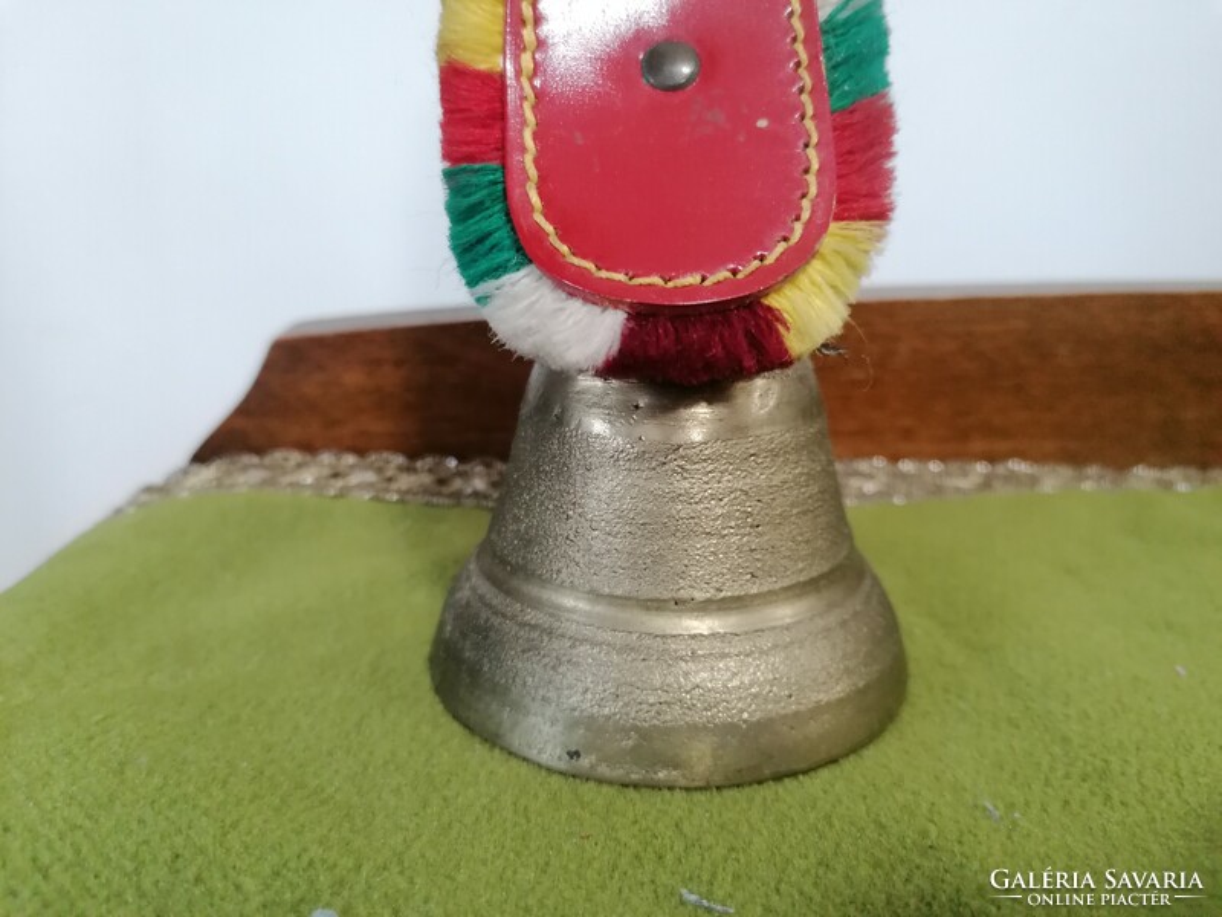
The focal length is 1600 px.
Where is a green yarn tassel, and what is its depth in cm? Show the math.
Pixel: (481, 223)
Edge pixels: (468, 165), (494, 278)
Size in the image = sqrt((494 - 468)^2 + (278 - 165)^2) = 116 px
Physical size: about 1.9 cm
Distance from the camera = focal length * physical size / size in the image = 1600 * 1.9 / 116 = 26.2 cm
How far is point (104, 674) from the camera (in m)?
0.31
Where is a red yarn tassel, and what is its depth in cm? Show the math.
Pixel: (701, 346)
Edge pixels: (599, 370), (784, 338)
Size in the image = sqrt((784 - 599)^2 + (370 - 338)^2) = 188 px
Physical size: about 3.0 cm
Distance from the camera = focal length * physical size / size in the image = 1600 * 3.0 / 188 = 25.5 cm
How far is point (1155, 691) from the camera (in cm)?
31.1
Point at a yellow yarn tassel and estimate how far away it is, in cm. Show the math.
Pixel: (825, 286)
Edge pixels: (787, 346), (868, 223)
Size in the image = sqrt((868 - 787)^2 + (346 - 223)^2) = 147 px
Physical size: about 2.4 cm
Distance from the camera = focal length * physical size / size in the image = 1600 * 2.4 / 147 = 26.1 cm
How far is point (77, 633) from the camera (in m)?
0.33
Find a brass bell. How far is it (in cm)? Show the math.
Pixel: (669, 590)
Edge pixels: (468, 563), (894, 618)
Size in the image = sqrt((894 - 468)^2 + (618 - 563)^2) = 430 px
Physical size: about 7.5 cm
Distance from the camera = focal length * physical size / size in the image = 1600 * 7.5 / 430 = 27.9 cm
